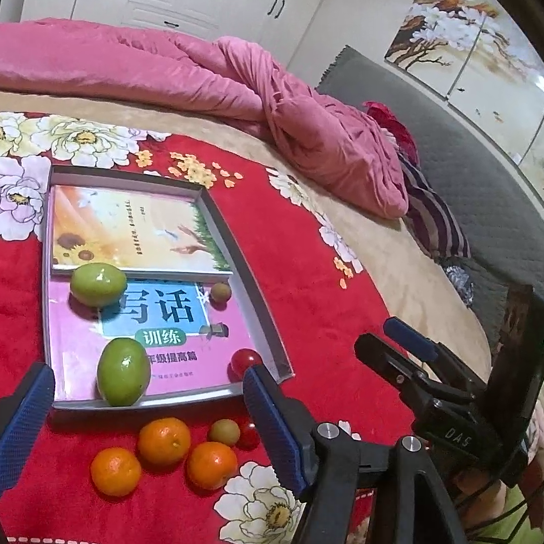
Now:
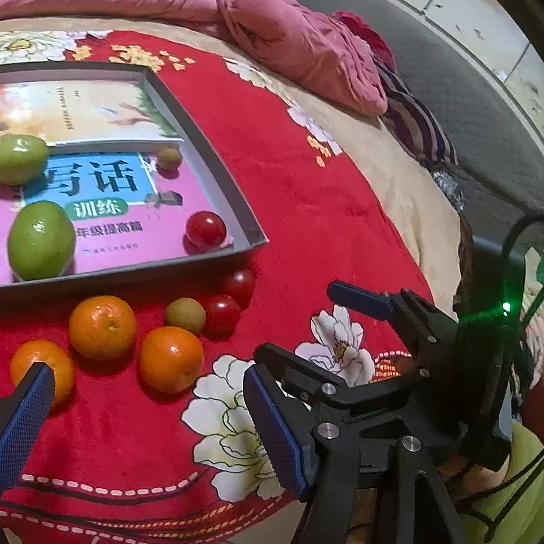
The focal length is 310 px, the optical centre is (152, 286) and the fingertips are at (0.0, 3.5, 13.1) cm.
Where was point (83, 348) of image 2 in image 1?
[149, 456]
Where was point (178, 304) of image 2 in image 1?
[220, 424]
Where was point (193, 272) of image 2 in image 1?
[234, 399]
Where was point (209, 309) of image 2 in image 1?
[243, 428]
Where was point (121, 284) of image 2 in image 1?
[180, 408]
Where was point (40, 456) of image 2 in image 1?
[104, 530]
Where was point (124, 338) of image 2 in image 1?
[182, 451]
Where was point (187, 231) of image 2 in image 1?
[232, 363]
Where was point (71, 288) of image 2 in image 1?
[144, 411]
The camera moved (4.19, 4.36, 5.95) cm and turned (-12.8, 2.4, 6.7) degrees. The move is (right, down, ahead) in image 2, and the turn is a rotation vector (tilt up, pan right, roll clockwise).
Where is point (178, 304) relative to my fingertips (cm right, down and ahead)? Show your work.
Match in image 1: (220, 424)
Lens distortion: too large to triangulate
Depth by eye ≈ 20.9 cm
Right of the camera = (x - centre x) * depth / focal length = (178 - 152) * 20.9 / 310 = 1.8 cm
Down from the camera = (y - centre y) * depth / focal length = (304 - 286) * 20.9 / 310 = 1.2 cm
Offset = (right, down, depth) - fingertips = (1.8, 1.2, 20.9) - (0.0, 3.5, 13.1) = (1.8, -2.3, 7.8) cm
Between the fingers? no
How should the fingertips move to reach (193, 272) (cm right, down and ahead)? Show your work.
Match in image 1: (234, 399)
Lens distortion: too large to triangulate
Depth by eye ≈ 22.5 cm
Right of the camera = (x - centre x) * depth / focal length = (193 - 152) * 22.5 / 310 = 3.0 cm
Down from the camera = (y - centre y) * depth / focal length = (272 - 286) * 22.5 / 310 = -1.0 cm
Offset = (right, down, depth) - fingertips = (3.0, -1.0, 22.5) - (0.0, 3.5, 13.1) = (3.0, -4.5, 9.4) cm
Between the fingers? no
